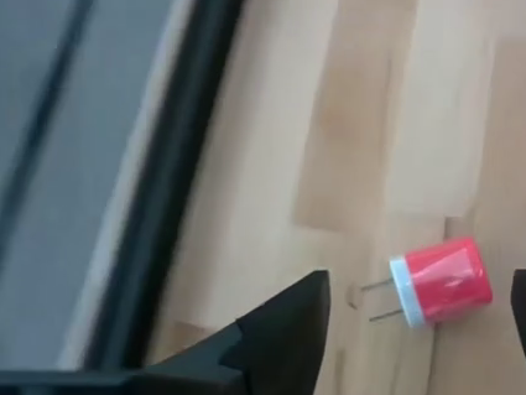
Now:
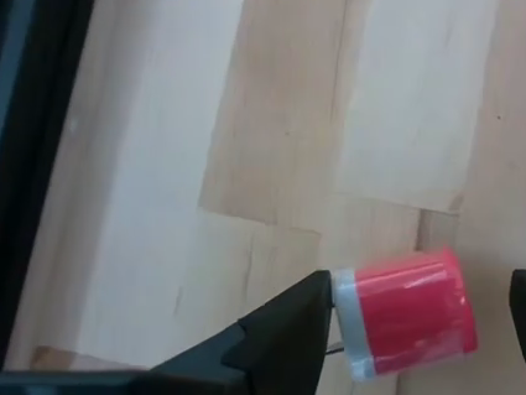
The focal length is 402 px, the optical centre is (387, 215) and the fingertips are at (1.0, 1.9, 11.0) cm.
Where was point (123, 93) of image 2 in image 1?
[238, 154]
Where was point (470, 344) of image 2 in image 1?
[487, 298]
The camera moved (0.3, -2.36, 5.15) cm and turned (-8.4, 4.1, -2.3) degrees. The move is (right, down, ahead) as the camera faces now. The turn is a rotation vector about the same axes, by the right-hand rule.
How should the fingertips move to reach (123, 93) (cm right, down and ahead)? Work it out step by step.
Same point in image 1: (238, 154)
Lens distortion: small
Without the rotation = (238, 154) rotated by (8.4, -4.1, 2.3) degrees = (202, 82)
Shift in x = 202 - 123 = 79 px
Pixels from centre = 202 - 387 = -185 px
Depth = (focal length * move right - pixels from centre * move ahead) / shift = (402 * 0.3 - (-185) * 5.15) / 79 = (120.6 - (-952.75)) / 79 = 1073.35 / 79 = 13.6 cm
Right of the camera = (x - centre x) * depth / focal length = (123 - 387) * 13.6 / 402 = -8.9 cm
Down from the camera = (y - centre y) * depth / focal length = (93 - 215) * 13.6 / 402 = -4.1 cm
From the fingertips = (right, down, depth) - fingertips = (-8.9, -4.1, 13.6) - (1.0, 1.9, 11.0) = (-9.9, -6.0, 2.6) cm
Would closing now pinch that exact spot? no
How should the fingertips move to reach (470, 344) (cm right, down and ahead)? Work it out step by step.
Same point in image 1: (487, 298)
Lens distortion: small
Without the rotation = (487, 298) rotated by (8.4, -4.1, 2.3) degrees = (453, 240)
Shift in y = 240 - 344 = -104 px
Pixels from centre = 240 - 215 = 25 px
Depth = (focal length * move down - pixels from centre * move ahead) / shift = (402 * (-2.36) - 25 * 5.15) / (-104) = (-948.72 - 128.75) / (-104) = -1077.47 / (-104) = 10.4 cm
Right of the camera = (x - centre x) * depth / focal length = (470 - 387) * 10.4 / 402 = 2.1 cm
Down from the camera = (y - centre y) * depth / focal length = (344 - 215) * 10.4 / 402 = 3.3 cm
From the fingertips = (right, down, depth) - fingertips = (2.1, 3.3, 10.4) - (1.0, 1.9, 11.0) = (1.1, 1.4, -0.6) cm
Would closing now pinch that exact spot? maybe
